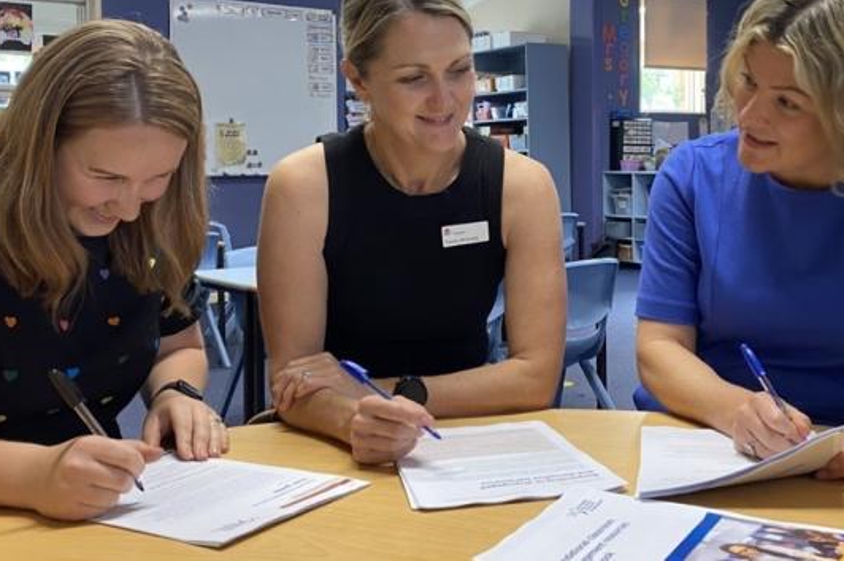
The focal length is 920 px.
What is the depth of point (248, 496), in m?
0.970
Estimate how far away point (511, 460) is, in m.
1.062
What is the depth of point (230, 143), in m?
6.316
